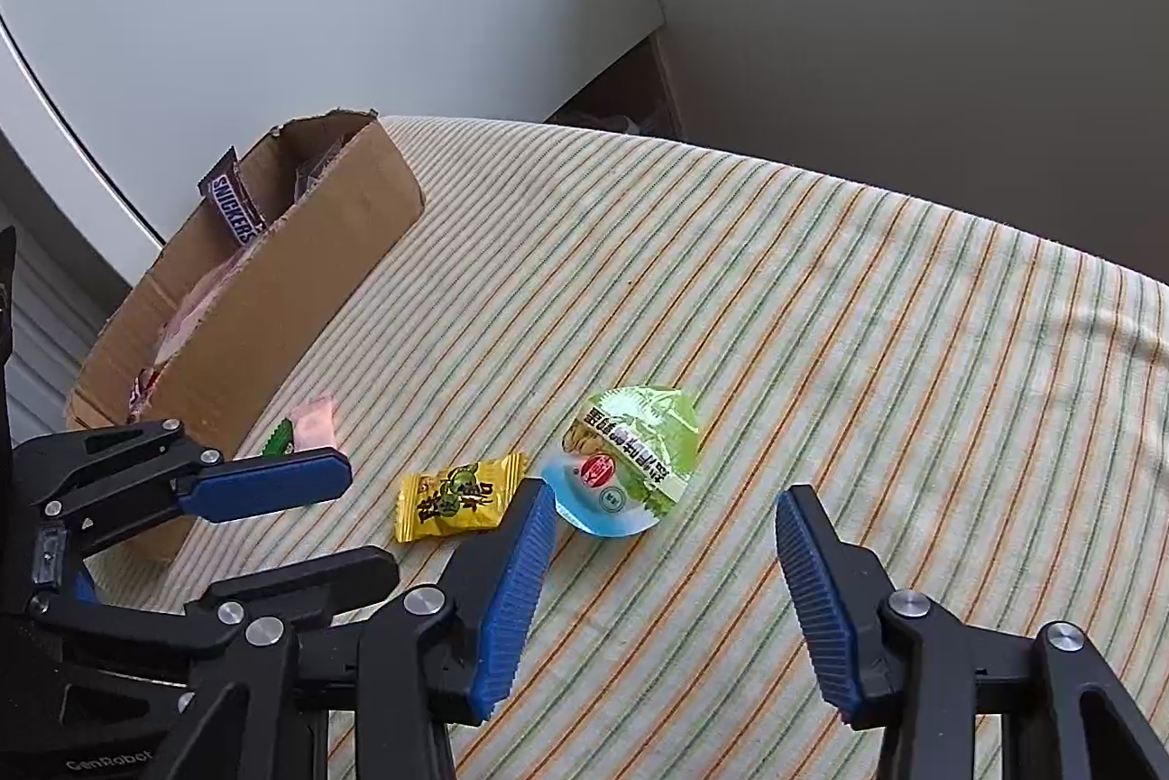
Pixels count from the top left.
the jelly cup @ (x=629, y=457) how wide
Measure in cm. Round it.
My estimate is 5 centimetres.
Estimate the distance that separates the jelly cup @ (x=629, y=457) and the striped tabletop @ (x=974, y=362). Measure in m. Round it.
Just about 0.11 metres.
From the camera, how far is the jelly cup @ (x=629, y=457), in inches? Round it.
Roughly 6 inches from the viewpoint.
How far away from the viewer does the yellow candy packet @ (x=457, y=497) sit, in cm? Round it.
Around 17 centimetres.
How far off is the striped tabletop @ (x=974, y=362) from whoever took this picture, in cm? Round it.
The camera is 16 centimetres from the striped tabletop @ (x=974, y=362).
